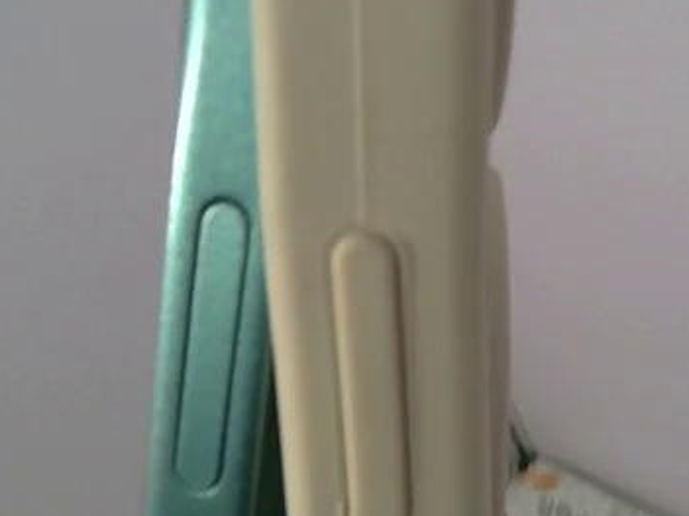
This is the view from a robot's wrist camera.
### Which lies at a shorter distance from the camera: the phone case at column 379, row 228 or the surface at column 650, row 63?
The phone case at column 379, row 228.

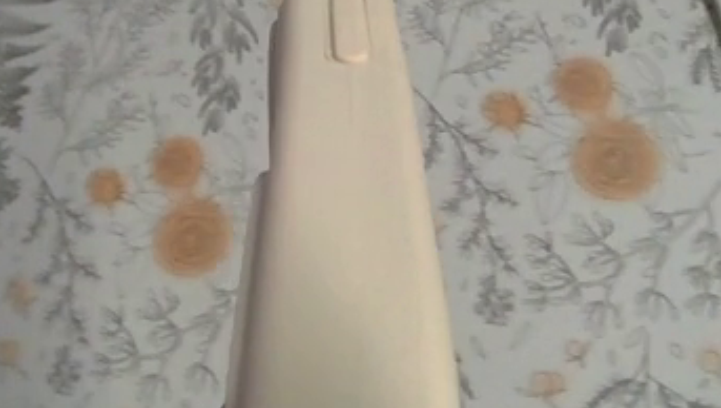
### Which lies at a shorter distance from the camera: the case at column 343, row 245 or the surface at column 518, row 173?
The case at column 343, row 245.

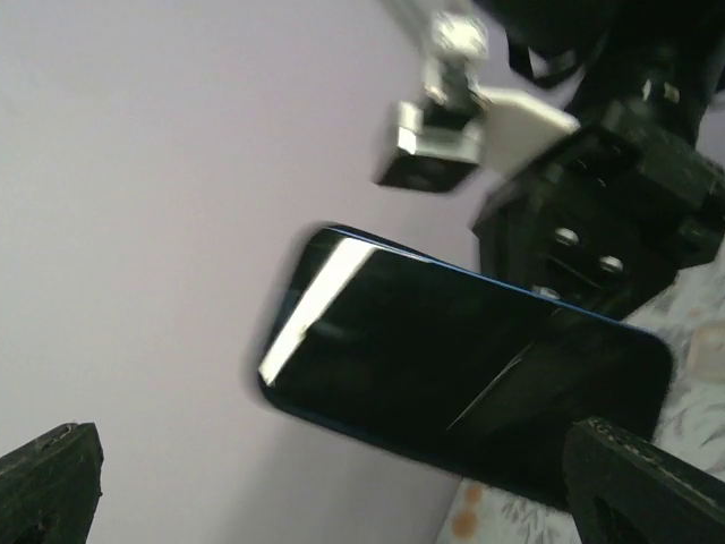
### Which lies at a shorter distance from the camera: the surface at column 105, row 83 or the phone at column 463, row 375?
The phone at column 463, row 375.

